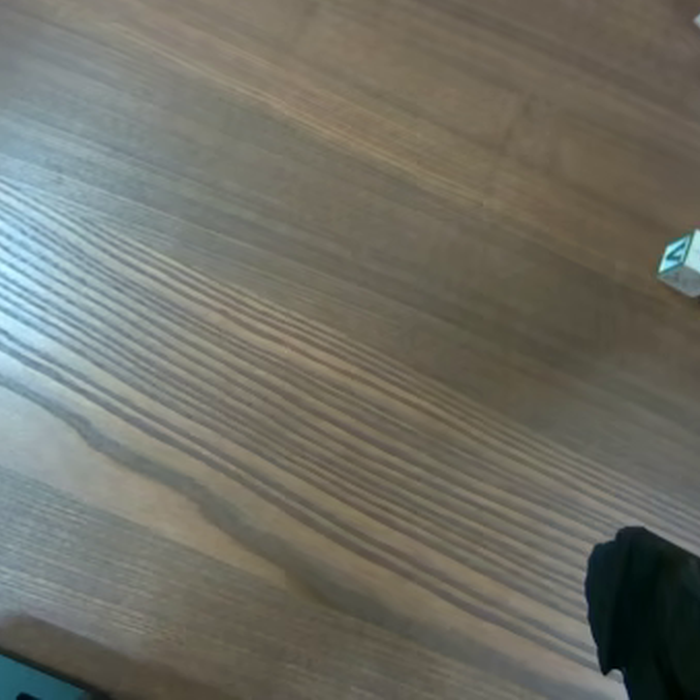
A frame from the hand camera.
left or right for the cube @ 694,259 Right!
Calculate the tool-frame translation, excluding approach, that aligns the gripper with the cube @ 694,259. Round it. It's 27 cm to the right and 8 cm down in the gripper's frame.
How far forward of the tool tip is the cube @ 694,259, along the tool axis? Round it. I'd say 34 cm.
